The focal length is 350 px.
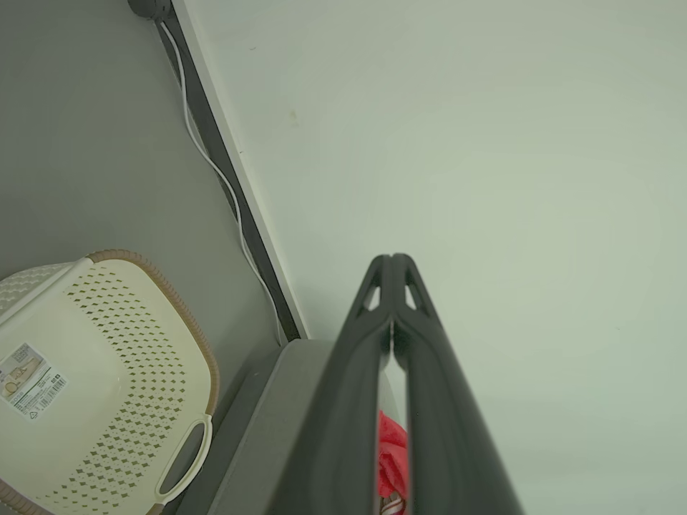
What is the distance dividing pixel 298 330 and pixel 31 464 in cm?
59.5

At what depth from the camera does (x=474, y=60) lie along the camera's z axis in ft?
1.554

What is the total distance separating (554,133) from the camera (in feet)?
1.635

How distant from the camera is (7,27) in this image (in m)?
0.388

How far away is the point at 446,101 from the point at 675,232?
0.461 meters

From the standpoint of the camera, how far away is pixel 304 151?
0.640 metres

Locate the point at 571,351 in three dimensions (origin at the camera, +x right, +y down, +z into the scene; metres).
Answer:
(0.527, 0.220, 0.756)

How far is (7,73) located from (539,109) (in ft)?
2.211

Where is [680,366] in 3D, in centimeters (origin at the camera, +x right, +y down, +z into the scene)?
(75.1, 24.7, 68.8)

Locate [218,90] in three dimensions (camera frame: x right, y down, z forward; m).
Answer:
(-0.212, -0.286, 0.604)

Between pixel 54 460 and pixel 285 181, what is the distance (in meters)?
0.520

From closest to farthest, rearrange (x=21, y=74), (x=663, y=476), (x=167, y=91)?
(x=21, y=74) → (x=167, y=91) → (x=663, y=476)

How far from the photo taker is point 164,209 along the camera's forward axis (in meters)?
0.599

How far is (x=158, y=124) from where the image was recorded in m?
0.588

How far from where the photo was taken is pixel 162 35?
1.844 ft

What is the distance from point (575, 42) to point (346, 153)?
0.378m

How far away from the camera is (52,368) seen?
1.424 feet

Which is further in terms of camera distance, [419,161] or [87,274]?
[419,161]

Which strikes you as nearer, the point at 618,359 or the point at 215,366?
the point at 215,366

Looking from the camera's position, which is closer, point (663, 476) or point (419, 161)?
point (419, 161)

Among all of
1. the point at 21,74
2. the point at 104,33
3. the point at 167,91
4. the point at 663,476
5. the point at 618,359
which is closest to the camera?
the point at 21,74

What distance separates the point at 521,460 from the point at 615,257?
2.795 feet

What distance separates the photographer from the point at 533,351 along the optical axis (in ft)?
2.597
